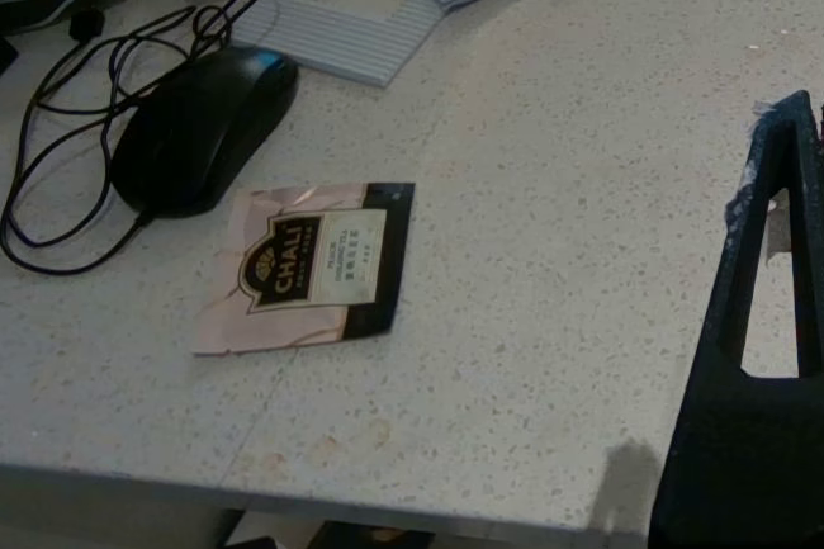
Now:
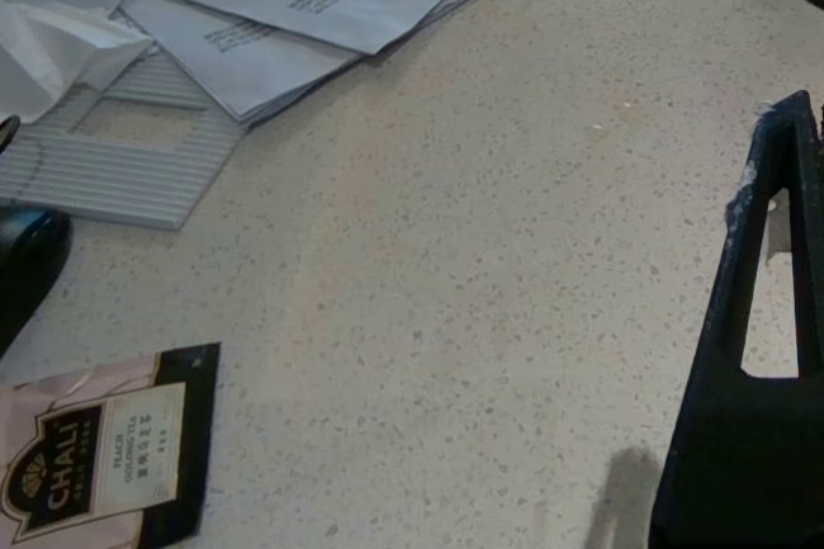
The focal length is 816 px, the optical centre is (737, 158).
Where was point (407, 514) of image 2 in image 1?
[565, 345]
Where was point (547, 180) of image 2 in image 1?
[707, 87]
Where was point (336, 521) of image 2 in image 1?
[504, 341]
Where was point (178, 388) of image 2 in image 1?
[380, 213]
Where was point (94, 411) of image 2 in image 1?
[314, 220]
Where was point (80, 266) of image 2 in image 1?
[304, 106]
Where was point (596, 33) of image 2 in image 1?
out of view
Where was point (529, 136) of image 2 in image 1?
[693, 47]
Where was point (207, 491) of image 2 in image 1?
[399, 300]
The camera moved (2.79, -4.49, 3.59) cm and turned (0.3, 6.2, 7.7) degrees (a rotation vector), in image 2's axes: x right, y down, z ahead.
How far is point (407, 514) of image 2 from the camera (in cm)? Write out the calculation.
In image 1: (565, 345)
Lens distortion: small
With the camera's turn undone = (565, 345) rotated by (-0.3, -6.2, -7.7) degrees = (498, 383)
Parallax in y = 383 - 514 = -131 px
Pixels from centre = 383 - 158 = 225 px
Depth = (focal length · move down - pixels from centre · move ahead) / parallax = (816 · (-4.49) - 225 · 3.59) / (-131) = (-3663.84 - 807.75) / (-131) = -4471.59 / (-131) = 34.1 cm
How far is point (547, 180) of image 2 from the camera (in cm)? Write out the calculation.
In image 1: (707, 87)
Lens distortion: small
With the camera's turn undone = (707, 87) rotated by (-0.3, -6.2, -7.7) degrees = (609, 101)
Parallax in y = 101 - 180 = -79 px
Pixels from centre = 101 - 158 = -57 px
Depth = (focal length · move down - pixels from centre · move ahead) / parallax = (816 · (-4.49) - (-57) · 3.59) / (-79) = (-3663.84 - (-204.63)) / (-79) = -3459.21 / (-79) = 43.8 cm
